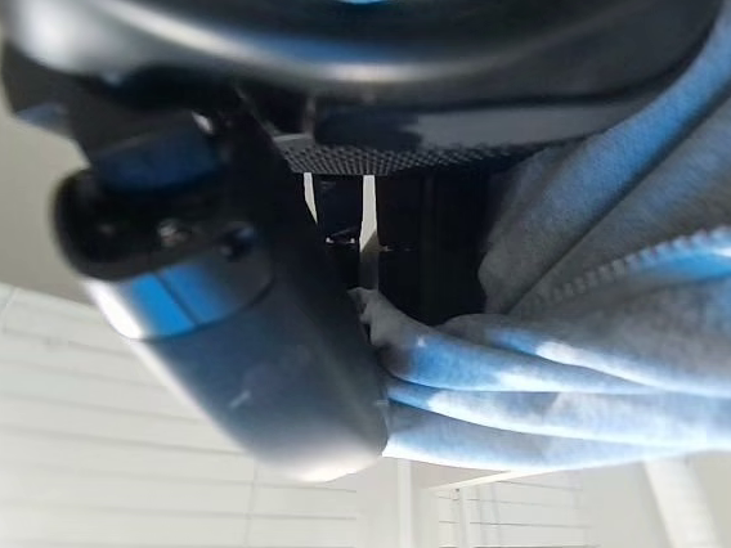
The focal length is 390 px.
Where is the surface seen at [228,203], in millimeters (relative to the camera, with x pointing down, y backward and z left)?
(-9, -52, 18)

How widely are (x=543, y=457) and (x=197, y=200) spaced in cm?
8.0

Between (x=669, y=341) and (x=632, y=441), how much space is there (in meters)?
0.022

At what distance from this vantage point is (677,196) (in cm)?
6.1

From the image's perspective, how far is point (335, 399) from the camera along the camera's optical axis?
7.2cm

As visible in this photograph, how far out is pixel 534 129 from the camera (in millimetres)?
64

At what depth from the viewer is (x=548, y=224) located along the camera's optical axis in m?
0.077

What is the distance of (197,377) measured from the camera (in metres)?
0.062

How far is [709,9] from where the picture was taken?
0.054 m

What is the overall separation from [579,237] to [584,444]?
42mm

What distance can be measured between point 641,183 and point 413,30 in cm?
4.7

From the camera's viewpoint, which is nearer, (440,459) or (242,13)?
(242,13)

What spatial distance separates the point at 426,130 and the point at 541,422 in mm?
57

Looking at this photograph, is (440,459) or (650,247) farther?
(440,459)

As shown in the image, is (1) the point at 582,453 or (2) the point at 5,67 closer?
(2) the point at 5,67

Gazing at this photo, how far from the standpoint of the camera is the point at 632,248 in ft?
0.216

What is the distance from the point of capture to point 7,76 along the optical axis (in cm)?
5.3

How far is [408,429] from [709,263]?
0.063 meters

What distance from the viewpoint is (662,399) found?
0.211 ft

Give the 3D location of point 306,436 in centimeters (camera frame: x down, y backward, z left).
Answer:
(3.2, -7.5, 1.2)

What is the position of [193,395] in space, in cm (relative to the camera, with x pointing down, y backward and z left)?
(2.1, -6.5, 2.9)
